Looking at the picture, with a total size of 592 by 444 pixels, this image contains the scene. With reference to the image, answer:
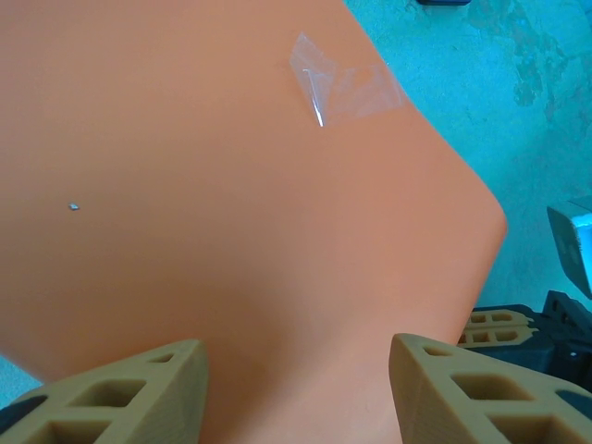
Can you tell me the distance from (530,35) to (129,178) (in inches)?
16.43

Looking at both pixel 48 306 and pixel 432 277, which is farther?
pixel 432 277

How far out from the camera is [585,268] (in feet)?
0.53

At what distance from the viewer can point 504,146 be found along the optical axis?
0.31 meters

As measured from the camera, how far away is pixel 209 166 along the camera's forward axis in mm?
101

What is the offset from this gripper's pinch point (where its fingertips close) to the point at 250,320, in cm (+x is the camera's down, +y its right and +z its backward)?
(-0.6, -1.3, -0.8)

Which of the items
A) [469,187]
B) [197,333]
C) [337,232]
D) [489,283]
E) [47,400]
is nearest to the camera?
[47,400]

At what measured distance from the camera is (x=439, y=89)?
0.27 meters

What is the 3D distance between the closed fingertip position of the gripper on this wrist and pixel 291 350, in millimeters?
13

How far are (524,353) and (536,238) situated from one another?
0.627 ft

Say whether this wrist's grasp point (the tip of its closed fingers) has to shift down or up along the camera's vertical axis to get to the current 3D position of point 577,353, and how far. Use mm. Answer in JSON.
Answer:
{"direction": "down", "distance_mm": 27}

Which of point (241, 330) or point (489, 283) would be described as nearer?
point (241, 330)

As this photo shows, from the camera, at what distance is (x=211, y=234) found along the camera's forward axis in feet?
0.33

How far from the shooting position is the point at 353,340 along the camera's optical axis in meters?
0.12

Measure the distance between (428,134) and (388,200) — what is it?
3.6 cm

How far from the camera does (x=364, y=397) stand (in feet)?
0.38

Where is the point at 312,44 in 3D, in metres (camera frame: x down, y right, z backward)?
(-0.060, 0.007, -0.122)

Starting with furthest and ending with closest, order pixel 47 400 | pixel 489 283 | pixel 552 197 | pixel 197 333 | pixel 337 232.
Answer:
pixel 552 197, pixel 489 283, pixel 337 232, pixel 197 333, pixel 47 400

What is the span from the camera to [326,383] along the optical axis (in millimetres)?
110

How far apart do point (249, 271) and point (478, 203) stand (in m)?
0.11

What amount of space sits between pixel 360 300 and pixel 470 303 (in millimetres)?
55

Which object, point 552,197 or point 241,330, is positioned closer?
point 241,330

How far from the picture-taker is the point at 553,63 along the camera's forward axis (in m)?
0.37

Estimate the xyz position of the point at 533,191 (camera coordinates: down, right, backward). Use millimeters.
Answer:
(-26, 218, -323)

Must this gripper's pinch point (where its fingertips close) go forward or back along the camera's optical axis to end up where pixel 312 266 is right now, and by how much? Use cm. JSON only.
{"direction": "forward", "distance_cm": 1.9}

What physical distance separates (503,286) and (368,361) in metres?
0.22

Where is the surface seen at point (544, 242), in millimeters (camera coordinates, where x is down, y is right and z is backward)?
(21, 228, -322)
